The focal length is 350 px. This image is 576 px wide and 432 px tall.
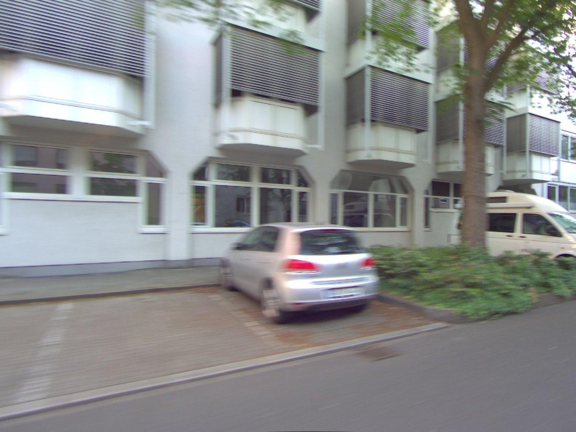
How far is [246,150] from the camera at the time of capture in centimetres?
1090

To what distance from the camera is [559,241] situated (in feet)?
29.3

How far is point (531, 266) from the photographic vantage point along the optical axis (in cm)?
720

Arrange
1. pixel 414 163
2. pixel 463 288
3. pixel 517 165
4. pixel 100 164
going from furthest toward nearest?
pixel 517 165, pixel 414 163, pixel 100 164, pixel 463 288

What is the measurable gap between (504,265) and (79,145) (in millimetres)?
10174

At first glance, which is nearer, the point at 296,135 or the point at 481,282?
the point at 481,282

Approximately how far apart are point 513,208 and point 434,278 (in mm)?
6042

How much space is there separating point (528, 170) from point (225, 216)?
15679 millimetres

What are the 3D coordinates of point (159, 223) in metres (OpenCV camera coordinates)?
(-3.54, 0.19, 10.09)

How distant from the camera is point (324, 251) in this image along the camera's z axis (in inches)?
205

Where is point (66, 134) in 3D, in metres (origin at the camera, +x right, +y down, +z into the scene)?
(-5.28, -1.88, 8.90)

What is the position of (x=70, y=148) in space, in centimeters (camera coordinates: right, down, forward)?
(-534, -159, 915)

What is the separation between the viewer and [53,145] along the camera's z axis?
9.05 m

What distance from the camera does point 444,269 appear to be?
630 centimetres

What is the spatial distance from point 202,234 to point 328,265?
20.5 ft

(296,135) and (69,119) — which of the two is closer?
(69,119)

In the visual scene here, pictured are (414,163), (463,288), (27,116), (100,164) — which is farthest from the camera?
(414,163)

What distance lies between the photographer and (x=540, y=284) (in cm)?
692

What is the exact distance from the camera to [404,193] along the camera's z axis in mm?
14314

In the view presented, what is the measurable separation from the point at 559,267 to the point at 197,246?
29.8 ft

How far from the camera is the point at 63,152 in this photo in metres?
9.16

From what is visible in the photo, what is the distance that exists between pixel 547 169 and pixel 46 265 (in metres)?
20.4
